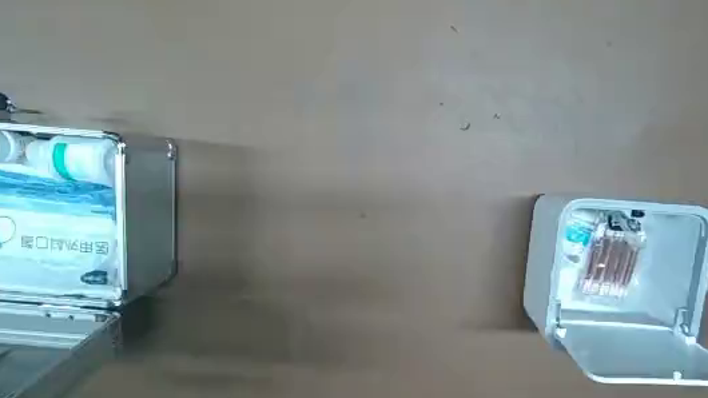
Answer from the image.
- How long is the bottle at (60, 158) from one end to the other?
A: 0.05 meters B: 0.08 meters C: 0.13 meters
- B
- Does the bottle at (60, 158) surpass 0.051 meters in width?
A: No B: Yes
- A
